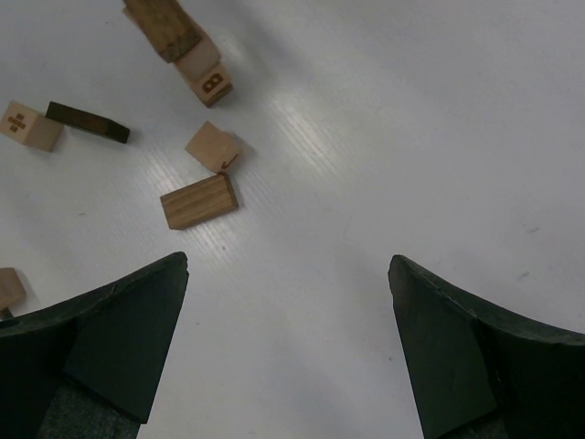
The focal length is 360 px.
In a left-right mirrored copy of the photo, which side of the dark brown block @ (79, 119) is the small cube @ (216, 150) on, left or right?
=> Left.
In the camera's view, shifting the gripper which way, left or right, would narrow the sideways gap to the dark brown block @ (79, 119)?
=> Left.
Drag the tan cube @ (23, 123) horizontally toward the nearest side edge of the frame. Which of its sides is at the back, right or left?
=> Right.
Suppose a detector swapped the horizontal pixel positions of the small cube @ (216, 150) and the tan cube @ (23, 123), with x growing rightward. Would the x-value it gives the tan cube @ (23, 123) be too small or too large?
=> Too large.
